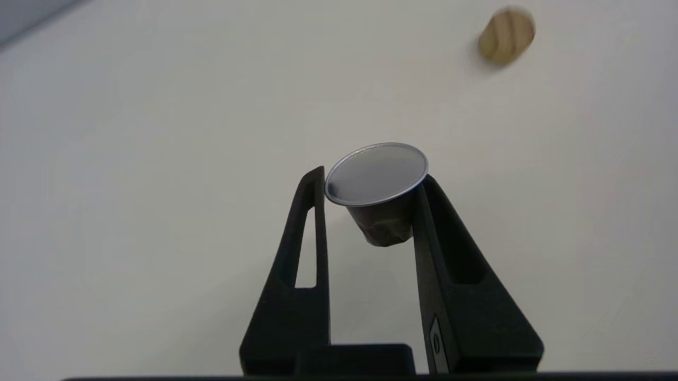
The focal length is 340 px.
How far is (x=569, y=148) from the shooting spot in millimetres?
248

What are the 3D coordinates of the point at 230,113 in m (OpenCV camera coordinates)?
(-0.089, -0.064, 0.267)

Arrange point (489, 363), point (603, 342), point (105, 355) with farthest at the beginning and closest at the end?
point (105, 355) → point (603, 342) → point (489, 363)

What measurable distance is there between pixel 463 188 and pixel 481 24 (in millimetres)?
129

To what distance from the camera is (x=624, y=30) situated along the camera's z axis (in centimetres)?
25.4

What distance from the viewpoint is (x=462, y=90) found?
10.13 inches

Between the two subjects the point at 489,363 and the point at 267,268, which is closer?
the point at 489,363

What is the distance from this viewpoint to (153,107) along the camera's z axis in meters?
0.272

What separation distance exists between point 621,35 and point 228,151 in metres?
0.309

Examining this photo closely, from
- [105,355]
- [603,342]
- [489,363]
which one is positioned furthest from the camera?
[105,355]

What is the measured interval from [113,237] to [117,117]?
3.77 inches

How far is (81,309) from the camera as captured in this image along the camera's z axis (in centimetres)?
25.9

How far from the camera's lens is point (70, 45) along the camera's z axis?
282 millimetres

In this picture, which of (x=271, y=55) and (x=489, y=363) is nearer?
(x=489, y=363)

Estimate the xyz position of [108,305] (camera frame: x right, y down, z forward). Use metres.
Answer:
(-0.179, 0.084, 0.258)

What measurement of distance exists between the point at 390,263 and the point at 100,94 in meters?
0.268

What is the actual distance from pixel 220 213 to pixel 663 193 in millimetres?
321

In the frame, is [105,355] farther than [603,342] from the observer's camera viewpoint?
Yes

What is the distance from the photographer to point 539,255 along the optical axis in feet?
0.791

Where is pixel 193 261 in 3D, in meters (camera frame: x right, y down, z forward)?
(-0.114, 0.050, 0.257)

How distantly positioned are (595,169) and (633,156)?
2.9cm

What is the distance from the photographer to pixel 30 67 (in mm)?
282

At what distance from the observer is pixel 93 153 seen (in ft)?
0.889
